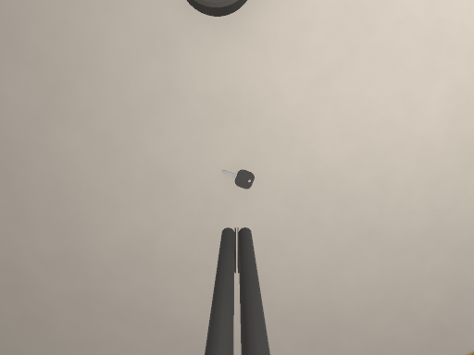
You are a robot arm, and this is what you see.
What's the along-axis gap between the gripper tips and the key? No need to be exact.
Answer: approximately 139 mm
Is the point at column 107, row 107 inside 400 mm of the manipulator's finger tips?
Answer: yes
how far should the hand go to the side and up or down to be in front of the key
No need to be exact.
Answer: right: 8 mm, then up: 11 mm
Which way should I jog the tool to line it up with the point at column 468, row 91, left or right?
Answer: right
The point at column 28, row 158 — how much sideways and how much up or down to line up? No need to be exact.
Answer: left: 264 mm, then up: 37 mm
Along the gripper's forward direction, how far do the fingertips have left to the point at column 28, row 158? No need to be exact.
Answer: approximately 139 mm
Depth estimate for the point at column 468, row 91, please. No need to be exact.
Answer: approximately 269 mm
